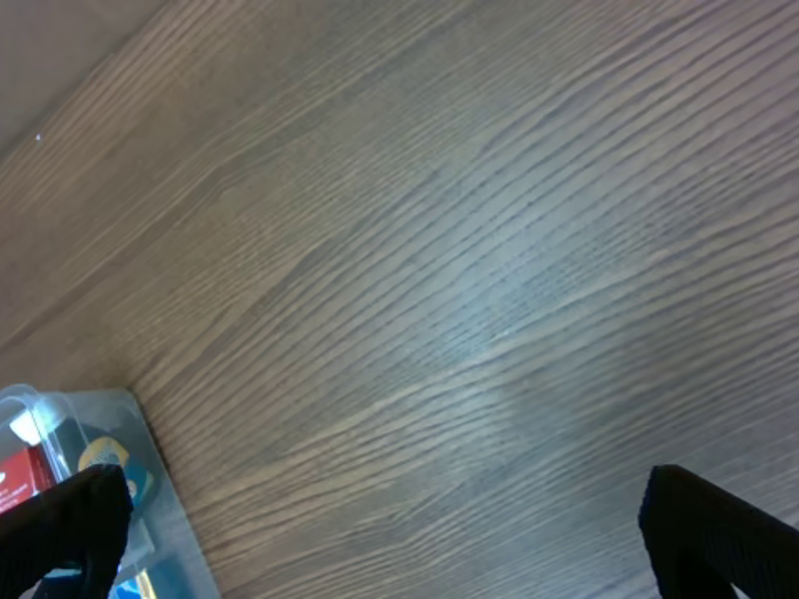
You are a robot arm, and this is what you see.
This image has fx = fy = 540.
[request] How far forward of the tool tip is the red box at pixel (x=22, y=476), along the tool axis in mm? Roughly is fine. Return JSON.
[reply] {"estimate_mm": 226}
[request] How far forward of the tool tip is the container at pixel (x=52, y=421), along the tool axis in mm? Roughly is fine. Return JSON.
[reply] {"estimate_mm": 229}
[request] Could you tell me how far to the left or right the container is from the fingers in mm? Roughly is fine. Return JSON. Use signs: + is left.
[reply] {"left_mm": 228}
